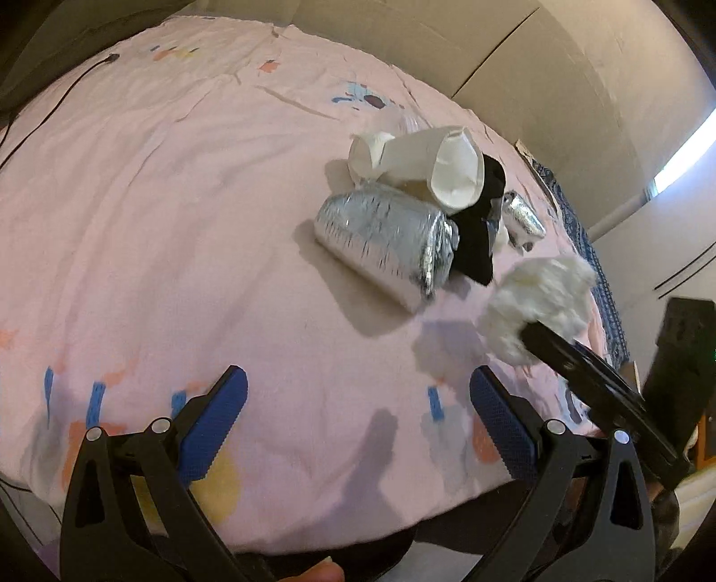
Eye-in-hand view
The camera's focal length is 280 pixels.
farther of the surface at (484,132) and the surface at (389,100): surface at (484,132)
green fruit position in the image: green fruit not found
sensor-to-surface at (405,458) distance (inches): 5
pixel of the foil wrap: (381,242)
